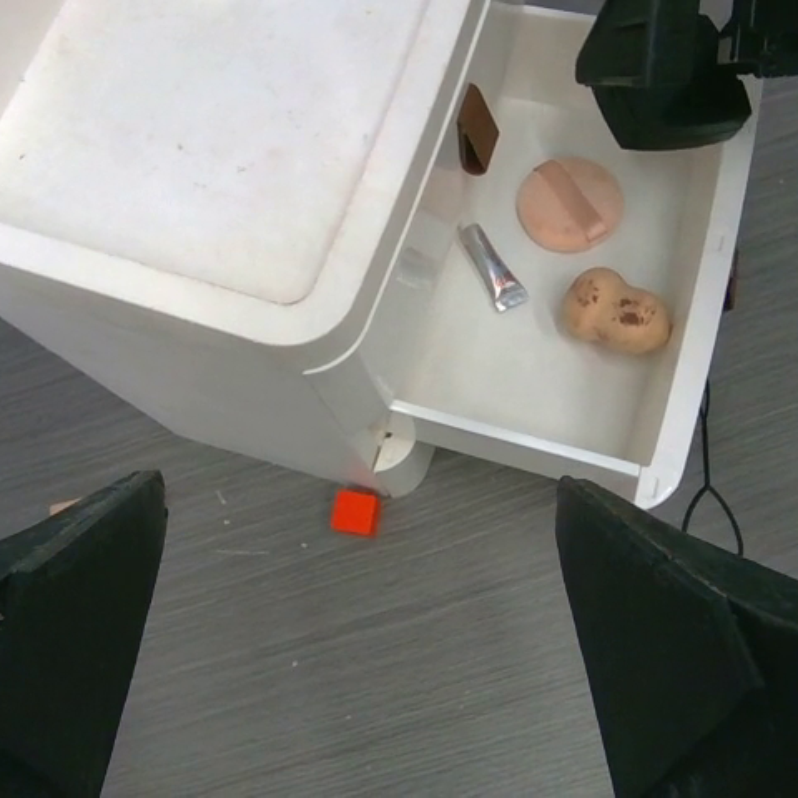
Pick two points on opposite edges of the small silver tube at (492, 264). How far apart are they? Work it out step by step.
Physical size ≈ 5.4 cm
Endpoints: (471, 225), (515, 307)
Size in pixels = √((515 - 471)² + (307 - 225)²) = 93 px
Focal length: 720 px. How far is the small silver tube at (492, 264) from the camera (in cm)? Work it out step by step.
Distance = focal length · physical size / size in pixels = 720 · 5.4 / 93 = 41.8 cm
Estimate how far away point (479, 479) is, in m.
0.46
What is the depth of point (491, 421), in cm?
38.8
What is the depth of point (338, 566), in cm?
45.9
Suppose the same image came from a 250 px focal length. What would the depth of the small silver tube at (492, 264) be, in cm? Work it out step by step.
Distance = focal length · physical size / size in pixels = 250 · 5.4 / 93 = 14.5 cm
